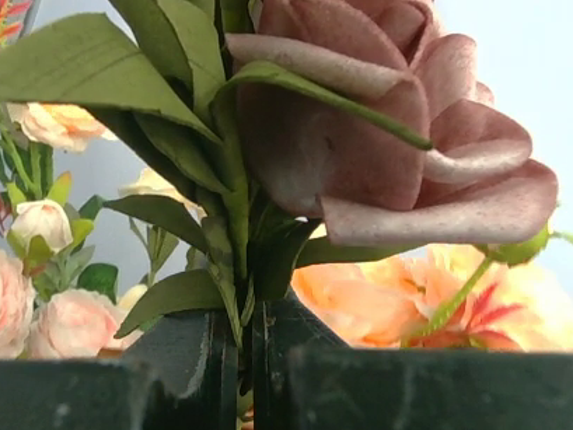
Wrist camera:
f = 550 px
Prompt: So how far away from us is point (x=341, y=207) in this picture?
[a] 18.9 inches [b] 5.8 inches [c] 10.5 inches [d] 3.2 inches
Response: [d]

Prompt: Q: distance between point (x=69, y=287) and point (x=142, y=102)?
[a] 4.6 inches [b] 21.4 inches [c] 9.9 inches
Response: [c]

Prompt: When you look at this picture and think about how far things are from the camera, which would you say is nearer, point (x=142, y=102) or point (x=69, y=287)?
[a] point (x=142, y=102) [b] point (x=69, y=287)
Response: [a]

